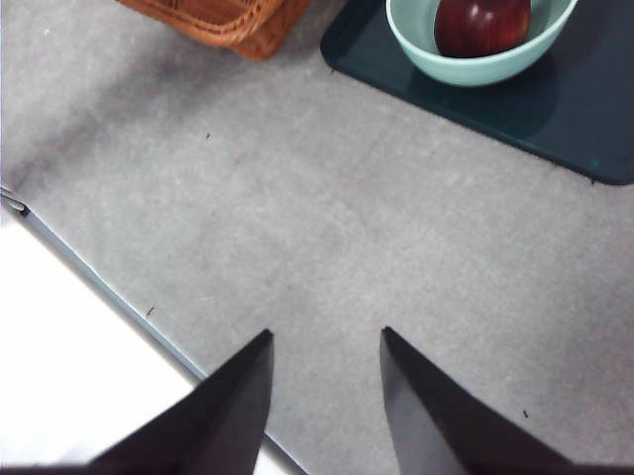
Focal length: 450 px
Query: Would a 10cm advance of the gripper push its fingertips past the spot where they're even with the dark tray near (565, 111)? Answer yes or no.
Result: no
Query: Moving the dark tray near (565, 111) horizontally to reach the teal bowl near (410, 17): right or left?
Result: left
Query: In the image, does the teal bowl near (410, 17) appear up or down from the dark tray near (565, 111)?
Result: up
